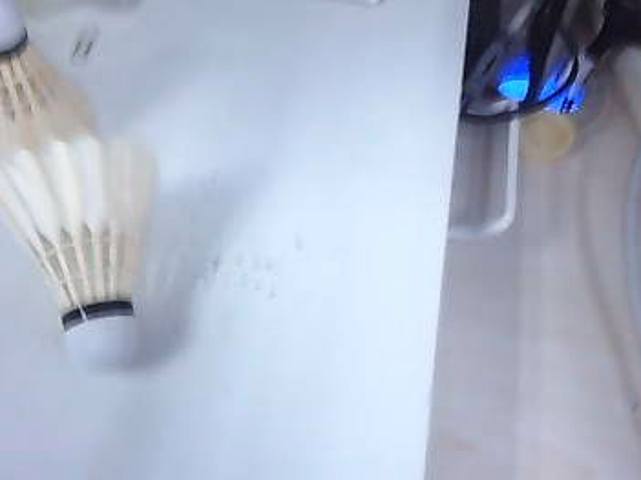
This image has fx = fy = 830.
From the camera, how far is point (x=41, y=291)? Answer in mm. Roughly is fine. 341 millimeters
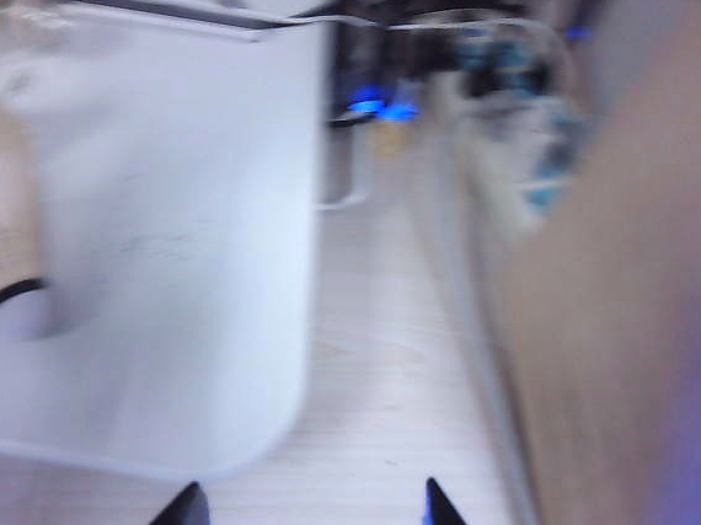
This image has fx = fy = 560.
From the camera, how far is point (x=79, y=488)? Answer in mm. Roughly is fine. 300 millimeters
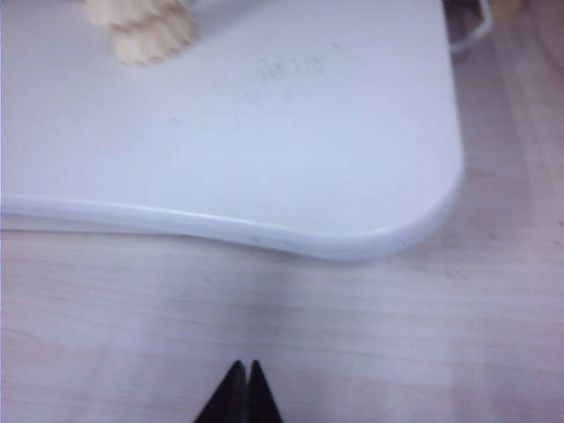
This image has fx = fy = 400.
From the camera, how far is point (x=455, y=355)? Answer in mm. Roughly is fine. 175 millimeters
